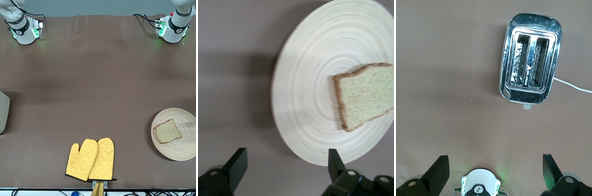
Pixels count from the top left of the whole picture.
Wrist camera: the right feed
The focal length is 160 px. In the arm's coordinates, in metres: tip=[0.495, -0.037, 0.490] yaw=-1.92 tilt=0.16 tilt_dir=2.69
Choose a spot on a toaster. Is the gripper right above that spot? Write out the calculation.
Toaster: at (530, 57)
Going straight down, the gripper lands at: (503, 91)
Error right in the image ≈ 0.076 m
Error up in the image ≈ 0.093 m
Image right, in the arm's axes = (cos(yaw), sin(yaw)) = (cos(-1.92), sin(-1.92)) = (-0.342, -0.940)
Image up, in the arm's axes = (-sin(yaw), cos(yaw)) = (0.940, -0.342)
Move = error right · image right + error up · image up = 0.076 · (-0.342, -0.940) + 0.093 · (0.940, -0.342) = (0.061, -0.103) m
Target = tip + move = (0.495, -0.037) + (0.061, -0.103) = (0.556, -0.140) m
Length of the move = √(0.061² + (-0.103)²) = 0.120 m
Lined up (within 0.02 m)? 0.120 ≥ 0.02, so no
